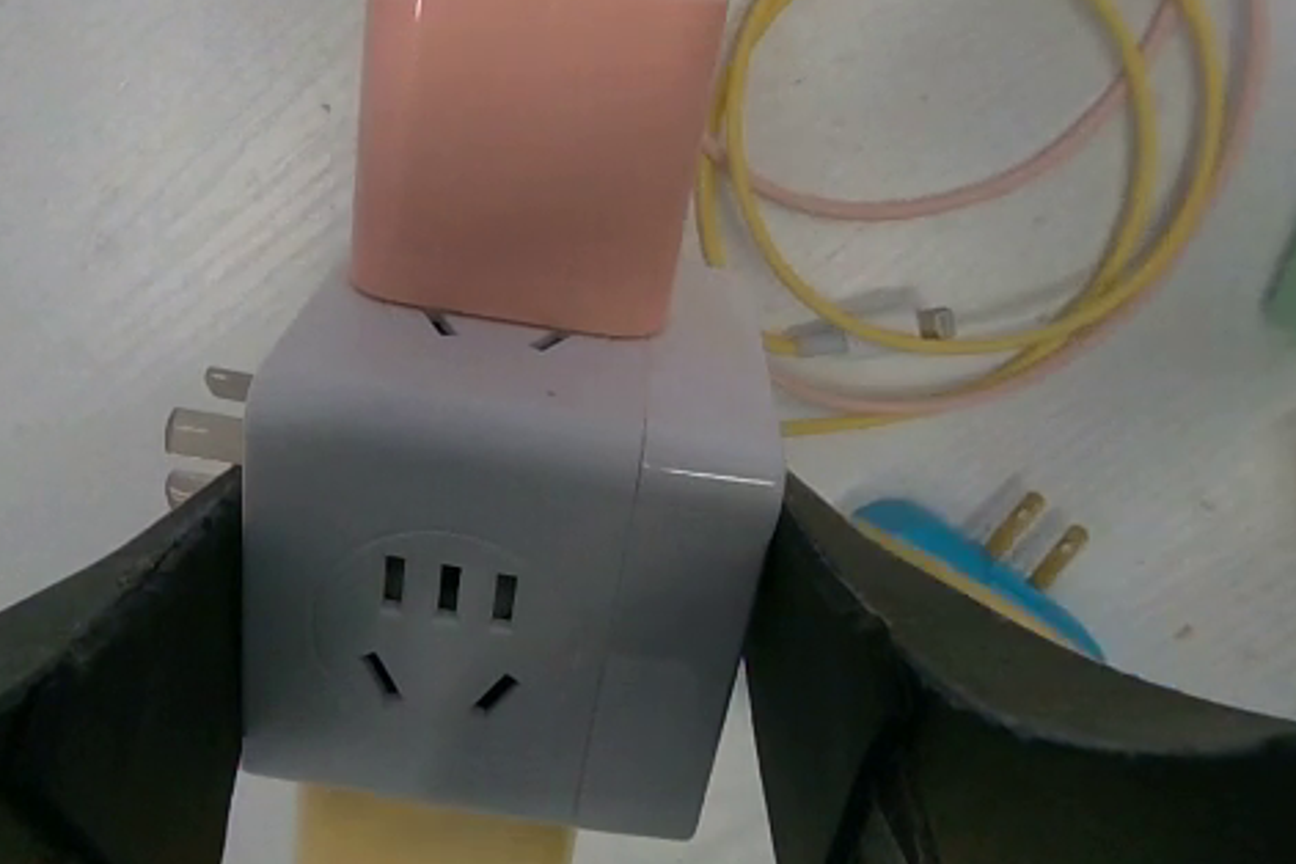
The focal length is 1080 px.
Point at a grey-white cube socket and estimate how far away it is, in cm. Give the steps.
Location: (510, 526)
Edge pixels: (246, 553), (763, 553)
Size in pixels = 763 − 246 = 517 px
True size ≈ 5.8 cm
Depth = focal length × true size ÷ size in pixels = 1080 × 5.8 ÷ 517 = 12.1 cm
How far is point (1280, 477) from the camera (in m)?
0.226
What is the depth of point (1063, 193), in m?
0.214
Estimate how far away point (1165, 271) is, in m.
0.216
